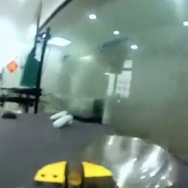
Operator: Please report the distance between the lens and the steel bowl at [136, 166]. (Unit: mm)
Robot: About 216 millimeters.
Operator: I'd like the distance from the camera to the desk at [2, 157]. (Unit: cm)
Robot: About 20.1 centimeters.
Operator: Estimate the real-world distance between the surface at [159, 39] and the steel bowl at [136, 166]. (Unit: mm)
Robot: About 596 millimeters.
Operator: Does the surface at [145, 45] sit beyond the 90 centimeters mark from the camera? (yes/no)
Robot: No.
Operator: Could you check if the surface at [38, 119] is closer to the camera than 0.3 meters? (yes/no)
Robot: No.
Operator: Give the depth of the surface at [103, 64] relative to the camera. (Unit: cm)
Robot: About 81.3 centimeters.
